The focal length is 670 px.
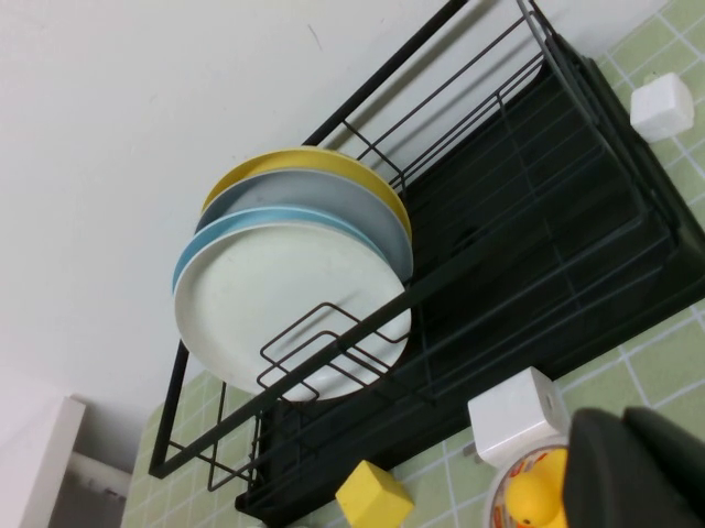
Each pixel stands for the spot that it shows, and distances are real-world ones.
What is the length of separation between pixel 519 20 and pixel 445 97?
98mm

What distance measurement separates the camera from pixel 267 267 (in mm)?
505

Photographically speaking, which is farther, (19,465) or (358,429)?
(19,465)

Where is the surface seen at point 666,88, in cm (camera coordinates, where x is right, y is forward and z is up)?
(23.4, 49.7, 14.0)

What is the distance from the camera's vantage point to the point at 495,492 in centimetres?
43.1

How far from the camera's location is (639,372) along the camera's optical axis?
0.42 m

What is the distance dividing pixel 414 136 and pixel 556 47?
7.09 inches

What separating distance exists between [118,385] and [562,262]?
665mm

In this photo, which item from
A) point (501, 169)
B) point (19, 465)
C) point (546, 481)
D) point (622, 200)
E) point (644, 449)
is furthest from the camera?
point (19, 465)

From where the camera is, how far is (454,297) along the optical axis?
1.854 ft

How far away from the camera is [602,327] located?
43.6 cm

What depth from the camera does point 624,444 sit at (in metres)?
0.10

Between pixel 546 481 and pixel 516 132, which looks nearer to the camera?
pixel 546 481

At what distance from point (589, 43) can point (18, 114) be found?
546 mm

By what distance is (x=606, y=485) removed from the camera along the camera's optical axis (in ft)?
0.30

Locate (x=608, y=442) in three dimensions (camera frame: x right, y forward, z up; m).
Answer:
(0.038, 0.100, -0.024)

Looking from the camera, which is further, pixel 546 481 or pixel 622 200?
pixel 622 200

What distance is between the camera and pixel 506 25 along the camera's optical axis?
2.026ft

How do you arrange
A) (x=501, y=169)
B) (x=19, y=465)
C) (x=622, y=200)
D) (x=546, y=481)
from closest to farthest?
(x=546, y=481) < (x=622, y=200) < (x=501, y=169) < (x=19, y=465)

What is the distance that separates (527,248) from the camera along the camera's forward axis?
53.5 cm

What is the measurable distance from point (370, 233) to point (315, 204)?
51 mm

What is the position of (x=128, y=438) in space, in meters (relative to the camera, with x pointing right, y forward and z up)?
(-0.336, 1.020, -0.243)

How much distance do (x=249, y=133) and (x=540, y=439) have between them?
0.41m
